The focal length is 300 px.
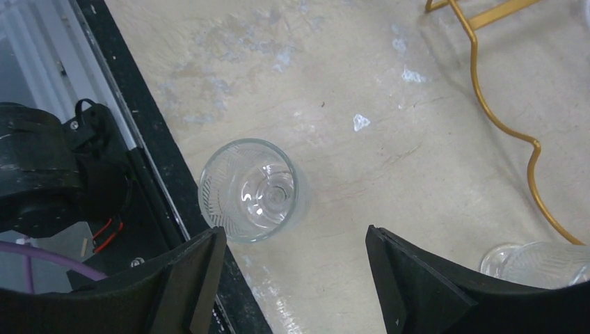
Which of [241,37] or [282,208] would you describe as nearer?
[282,208]

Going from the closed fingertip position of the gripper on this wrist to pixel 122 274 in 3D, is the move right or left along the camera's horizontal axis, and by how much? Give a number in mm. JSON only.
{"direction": "left", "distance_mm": 48}

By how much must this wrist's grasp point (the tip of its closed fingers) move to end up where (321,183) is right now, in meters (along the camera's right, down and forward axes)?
(0.023, -0.014, 0.153)

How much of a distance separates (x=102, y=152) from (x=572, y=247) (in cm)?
42.1

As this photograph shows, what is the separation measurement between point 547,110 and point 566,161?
5.0 centimetres

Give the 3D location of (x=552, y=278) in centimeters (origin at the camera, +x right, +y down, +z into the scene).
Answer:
(14.8, 6.3, 17.5)

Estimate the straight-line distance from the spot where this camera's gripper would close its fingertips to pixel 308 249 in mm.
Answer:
154

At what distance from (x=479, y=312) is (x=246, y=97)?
0.302 metres

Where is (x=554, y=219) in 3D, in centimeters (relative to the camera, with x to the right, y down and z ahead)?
(21.8, 4.1, 25.6)

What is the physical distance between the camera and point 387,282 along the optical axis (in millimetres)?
119

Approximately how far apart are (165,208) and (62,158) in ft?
0.382

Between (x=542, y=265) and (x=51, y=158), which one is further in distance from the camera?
(x=51, y=158)

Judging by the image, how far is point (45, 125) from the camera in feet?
0.715

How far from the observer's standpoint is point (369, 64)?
1.020ft

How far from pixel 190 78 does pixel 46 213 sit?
0.194 m

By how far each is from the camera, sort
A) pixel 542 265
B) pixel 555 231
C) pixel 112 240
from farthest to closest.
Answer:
pixel 112 240 → pixel 555 231 → pixel 542 265

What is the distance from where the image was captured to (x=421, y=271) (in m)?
0.088

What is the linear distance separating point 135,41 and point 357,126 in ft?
0.927

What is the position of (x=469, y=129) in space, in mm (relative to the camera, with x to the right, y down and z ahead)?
(162, -40, 287)

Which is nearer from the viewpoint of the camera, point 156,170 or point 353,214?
point 353,214

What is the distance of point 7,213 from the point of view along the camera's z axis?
0.644ft

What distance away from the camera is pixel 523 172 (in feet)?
0.905

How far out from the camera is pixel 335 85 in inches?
12.33

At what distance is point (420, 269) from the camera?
0.287 ft

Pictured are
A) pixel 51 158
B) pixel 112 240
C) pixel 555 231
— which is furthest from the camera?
pixel 112 240

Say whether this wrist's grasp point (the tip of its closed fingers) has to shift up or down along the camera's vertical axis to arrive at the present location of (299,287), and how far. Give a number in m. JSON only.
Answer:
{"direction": "down", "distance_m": 0.086}

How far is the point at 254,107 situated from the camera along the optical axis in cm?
32.3
